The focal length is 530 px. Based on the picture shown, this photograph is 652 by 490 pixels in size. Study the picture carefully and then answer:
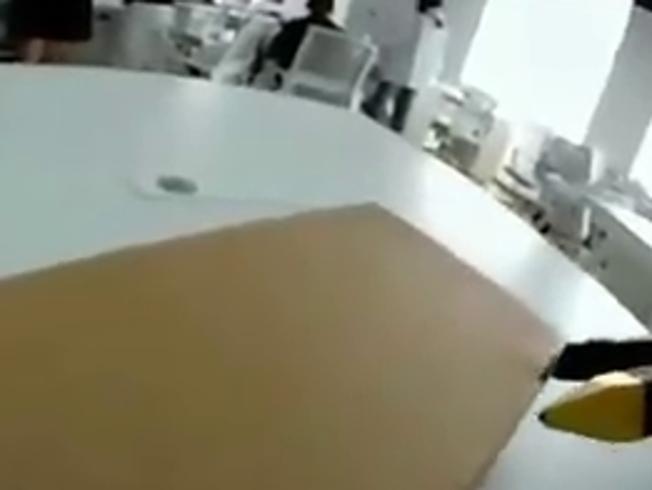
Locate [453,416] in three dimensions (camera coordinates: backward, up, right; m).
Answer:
(-0.179, -0.058, 0.047)

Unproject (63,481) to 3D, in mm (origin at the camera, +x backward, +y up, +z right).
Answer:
(-100, -52, -58)

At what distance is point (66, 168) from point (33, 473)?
42.5 cm

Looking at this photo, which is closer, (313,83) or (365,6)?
(313,83)

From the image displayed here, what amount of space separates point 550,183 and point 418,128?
125.0 centimetres

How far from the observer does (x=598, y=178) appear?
3954 mm

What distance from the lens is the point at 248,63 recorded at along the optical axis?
2.918m

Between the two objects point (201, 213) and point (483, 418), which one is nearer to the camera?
point (483, 418)

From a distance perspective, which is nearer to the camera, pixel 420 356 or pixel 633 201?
pixel 420 356

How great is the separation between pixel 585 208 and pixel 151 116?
3422mm

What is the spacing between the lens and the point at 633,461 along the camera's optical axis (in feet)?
1.273

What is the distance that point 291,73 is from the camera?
3041 millimetres

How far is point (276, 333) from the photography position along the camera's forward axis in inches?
7.05

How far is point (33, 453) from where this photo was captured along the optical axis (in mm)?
102

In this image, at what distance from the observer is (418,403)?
0.580 ft

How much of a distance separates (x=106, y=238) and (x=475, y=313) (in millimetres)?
265

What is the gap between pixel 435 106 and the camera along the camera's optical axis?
4.514 m
